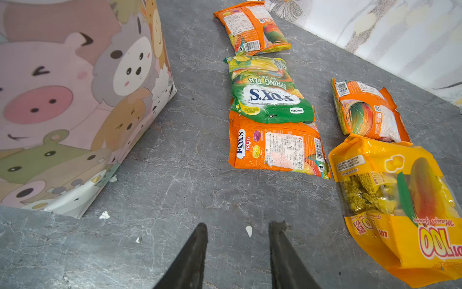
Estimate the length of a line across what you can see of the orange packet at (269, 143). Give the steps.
Real size ≈ 14.6 cm
Opposite edges: (229, 138), (323, 150)
Size in the image = √((323 − 229)² + (150 − 138)²) = 95 px
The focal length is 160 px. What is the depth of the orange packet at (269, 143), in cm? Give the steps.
Depth = focal length × real size / size in the image = 160 × 14.6 / 95 = 24.6 cm
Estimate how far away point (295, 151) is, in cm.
24.0
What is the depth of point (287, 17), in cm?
47.1
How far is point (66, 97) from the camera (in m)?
0.094
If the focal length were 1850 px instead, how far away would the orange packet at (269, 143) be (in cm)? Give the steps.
Depth = focal length × real size / size in the image = 1850 × 14.6 / 95 = 284.3 cm
